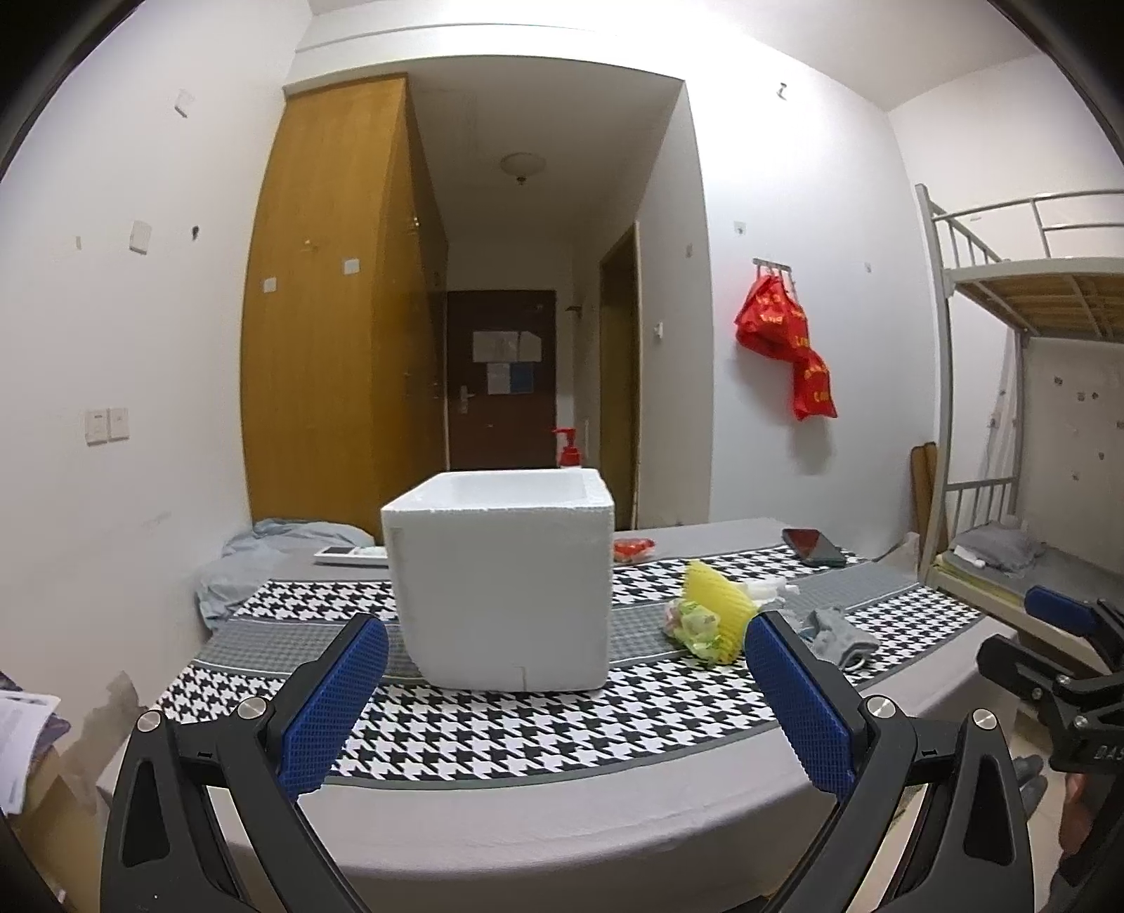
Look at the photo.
To move the light-blue cloth at (232, 578) to the centre of the picture, should it be slid left or right?
right

Which side border of the image, right or left, has less space between it and the light-blue cloth at (232, 578)?
left

